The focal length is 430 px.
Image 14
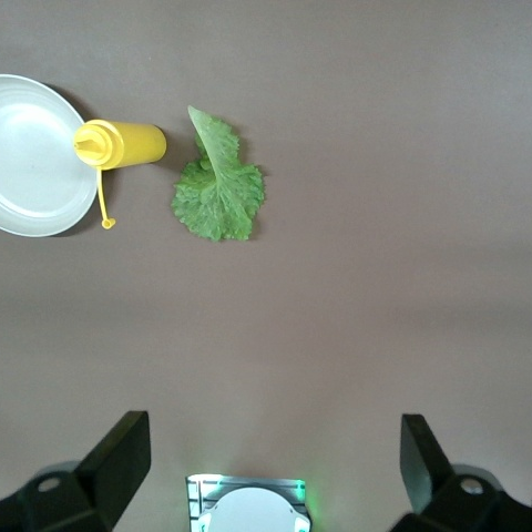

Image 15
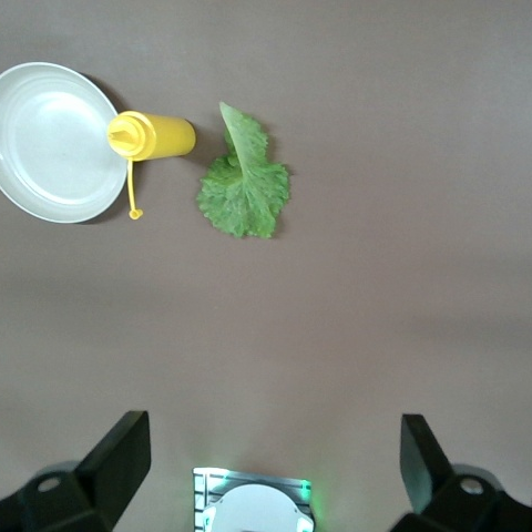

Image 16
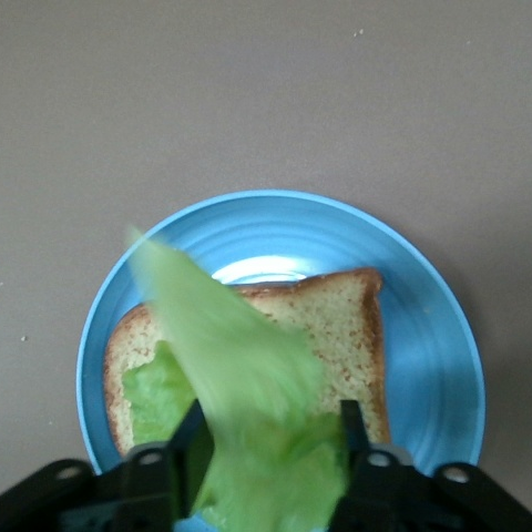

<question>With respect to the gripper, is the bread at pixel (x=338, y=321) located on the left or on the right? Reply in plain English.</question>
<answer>Looks like right.</answer>
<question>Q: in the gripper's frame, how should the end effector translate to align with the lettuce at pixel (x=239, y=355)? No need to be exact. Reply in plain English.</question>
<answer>Needs 1 centimeter to the left and 3 centimeters up to point at the lettuce at pixel (x=239, y=355).</answer>
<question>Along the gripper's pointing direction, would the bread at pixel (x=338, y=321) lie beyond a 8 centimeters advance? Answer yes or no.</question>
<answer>no</answer>
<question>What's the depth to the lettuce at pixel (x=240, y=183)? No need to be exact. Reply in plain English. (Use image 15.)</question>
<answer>55 centimeters.</answer>
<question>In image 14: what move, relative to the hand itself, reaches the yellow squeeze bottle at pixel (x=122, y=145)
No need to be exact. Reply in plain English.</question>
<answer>To get to the yellow squeeze bottle at pixel (x=122, y=145): 17 centimeters to the left, 15 centimeters up and 28 centimeters forward.</answer>
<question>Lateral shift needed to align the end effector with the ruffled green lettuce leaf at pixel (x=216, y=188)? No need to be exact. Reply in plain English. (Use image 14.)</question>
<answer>It's 10 centimeters to the left.</answer>
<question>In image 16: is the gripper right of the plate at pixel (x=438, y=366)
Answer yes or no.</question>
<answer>no</answer>
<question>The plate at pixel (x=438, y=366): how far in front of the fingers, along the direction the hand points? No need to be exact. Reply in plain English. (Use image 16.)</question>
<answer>Roughly 4 centimeters.</answer>
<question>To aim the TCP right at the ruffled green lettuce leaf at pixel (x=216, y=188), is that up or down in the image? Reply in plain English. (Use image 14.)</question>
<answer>Direction: up.</answer>
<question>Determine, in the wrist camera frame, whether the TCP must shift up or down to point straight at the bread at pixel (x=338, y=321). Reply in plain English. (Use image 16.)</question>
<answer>Up, in the image.</answer>
